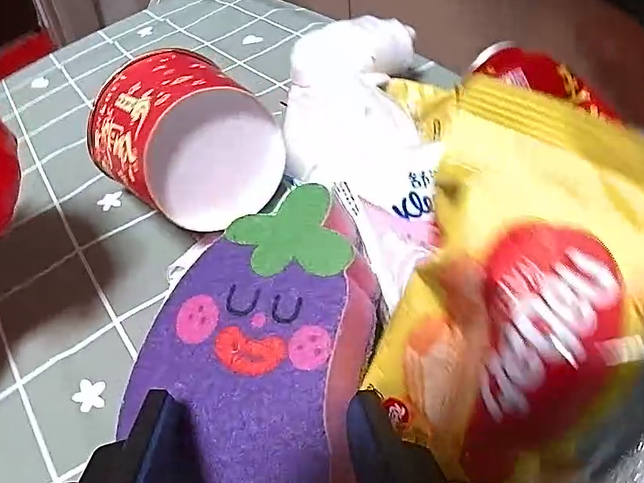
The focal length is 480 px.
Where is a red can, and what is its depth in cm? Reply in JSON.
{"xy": [177, 133], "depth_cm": 16.6}
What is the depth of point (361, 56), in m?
0.213
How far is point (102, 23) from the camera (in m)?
0.672
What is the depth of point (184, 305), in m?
0.136
